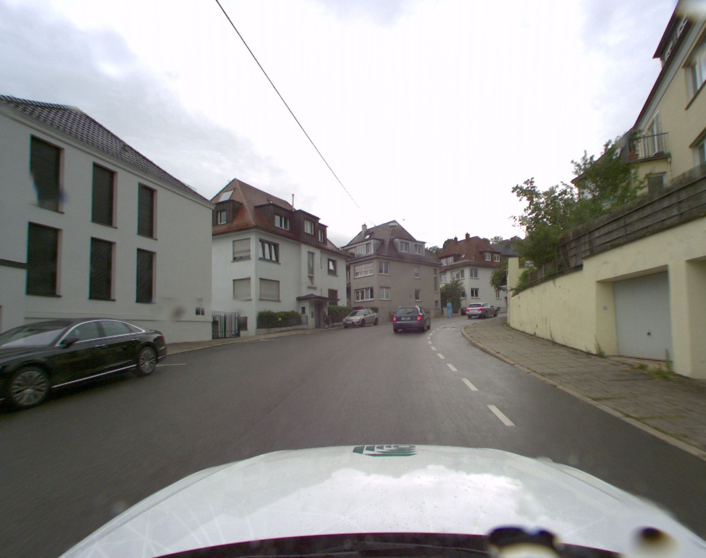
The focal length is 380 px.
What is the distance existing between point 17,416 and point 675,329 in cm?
1148

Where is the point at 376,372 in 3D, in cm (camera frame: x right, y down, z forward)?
(54, 204, 835)

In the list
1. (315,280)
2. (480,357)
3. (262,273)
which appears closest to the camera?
(480,357)

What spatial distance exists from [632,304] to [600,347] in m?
1.38

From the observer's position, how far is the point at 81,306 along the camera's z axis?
14581 millimetres

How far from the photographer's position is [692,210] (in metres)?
6.90

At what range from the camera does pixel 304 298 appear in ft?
107

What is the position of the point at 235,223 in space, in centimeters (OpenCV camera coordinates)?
(-897, -423, 3071)

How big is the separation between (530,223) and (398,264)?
1356 inches

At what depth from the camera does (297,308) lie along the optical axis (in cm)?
3294

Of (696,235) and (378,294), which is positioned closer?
(696,235)

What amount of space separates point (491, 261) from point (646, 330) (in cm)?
5397

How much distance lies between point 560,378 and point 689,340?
2.36m

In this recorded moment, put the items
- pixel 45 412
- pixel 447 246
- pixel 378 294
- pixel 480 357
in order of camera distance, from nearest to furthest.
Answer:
pixel 45 412 < pixel 480 357 < pixel 378 294 < pixel 447 246

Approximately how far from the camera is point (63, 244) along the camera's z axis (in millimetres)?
14204

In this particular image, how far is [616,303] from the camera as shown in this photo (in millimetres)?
9519

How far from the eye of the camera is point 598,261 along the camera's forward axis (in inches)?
381

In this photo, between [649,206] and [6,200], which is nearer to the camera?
[649,206]

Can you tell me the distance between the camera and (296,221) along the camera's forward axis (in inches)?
1358

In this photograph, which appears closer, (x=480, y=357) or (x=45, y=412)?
(x=45, y=412)

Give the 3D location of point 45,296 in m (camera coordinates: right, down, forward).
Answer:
(-10.15, 0.62, 13.48)

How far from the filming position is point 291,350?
44.4ft

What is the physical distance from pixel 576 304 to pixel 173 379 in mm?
10873
